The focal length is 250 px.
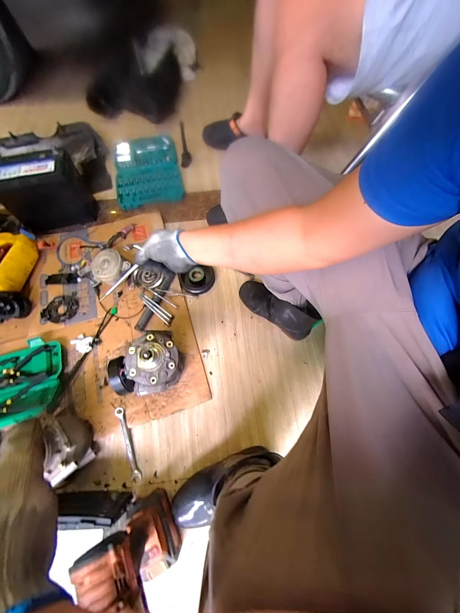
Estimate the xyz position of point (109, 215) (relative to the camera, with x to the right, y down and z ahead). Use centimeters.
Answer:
(-45.1, -34.1, 91.5)

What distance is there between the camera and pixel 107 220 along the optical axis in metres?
0.916

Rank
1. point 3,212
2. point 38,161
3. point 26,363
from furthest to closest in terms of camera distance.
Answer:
point 3,212 > point 38,161 > point 26,363

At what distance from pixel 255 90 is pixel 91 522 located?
4.349ft

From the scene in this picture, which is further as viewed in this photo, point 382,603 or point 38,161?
point 38,161

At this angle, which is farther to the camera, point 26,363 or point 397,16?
point 26,363

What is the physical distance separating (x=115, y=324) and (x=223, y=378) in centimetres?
36.4

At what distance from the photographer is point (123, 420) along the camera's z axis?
2.058 ft

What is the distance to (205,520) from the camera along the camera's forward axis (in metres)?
0.527

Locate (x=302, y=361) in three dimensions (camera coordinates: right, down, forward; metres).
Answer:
(0.208, 0.157, 0.703)

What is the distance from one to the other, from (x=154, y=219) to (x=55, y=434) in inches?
28.35

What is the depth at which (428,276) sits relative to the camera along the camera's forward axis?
0.319 m

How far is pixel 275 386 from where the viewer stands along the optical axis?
679 mm

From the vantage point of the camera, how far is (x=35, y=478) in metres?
0.167

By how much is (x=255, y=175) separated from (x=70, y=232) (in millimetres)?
766

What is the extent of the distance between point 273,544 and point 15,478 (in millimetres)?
179

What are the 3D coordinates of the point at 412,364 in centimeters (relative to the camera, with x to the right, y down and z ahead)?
(21.1, 6.8, 28.5)

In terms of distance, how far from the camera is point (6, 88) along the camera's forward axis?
1.164 metres

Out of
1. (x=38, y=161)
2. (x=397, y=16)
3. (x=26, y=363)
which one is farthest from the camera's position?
(x=38, y=161)

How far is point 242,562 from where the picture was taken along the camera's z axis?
0.172m

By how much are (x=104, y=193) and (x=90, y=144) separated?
24.6 centimetres

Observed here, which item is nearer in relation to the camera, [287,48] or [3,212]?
[287,48]

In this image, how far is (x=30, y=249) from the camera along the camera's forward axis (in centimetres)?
77.3
